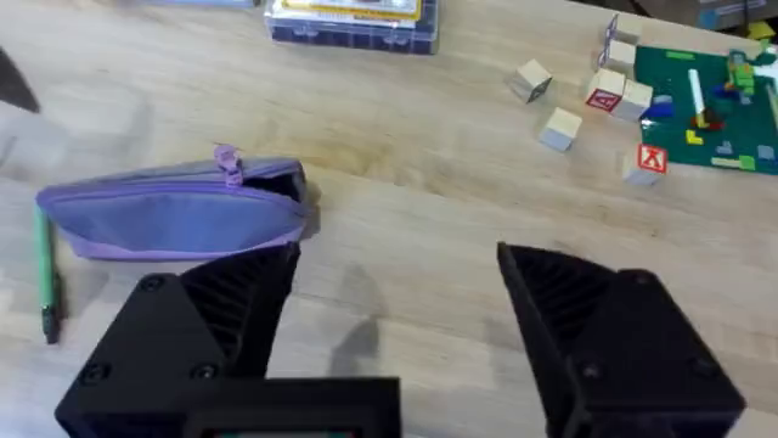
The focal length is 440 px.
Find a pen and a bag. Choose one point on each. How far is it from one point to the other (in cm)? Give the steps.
Pen: pixel (45, 274), depth ≈ 40.6 cm
Bag: pixel (170, 219), depth ≈ 37.2 cm
Difference across the image ≈ 14.2 cm
Depth difference = 40.6 − 37.2 = 3.4 cm
Straight-line distance = √(difference across the image² + depth difference²) = √(14.2² + 3.4²) = 14.6 cm
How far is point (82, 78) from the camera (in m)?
0.497
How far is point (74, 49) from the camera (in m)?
0.512
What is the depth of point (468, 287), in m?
0.431
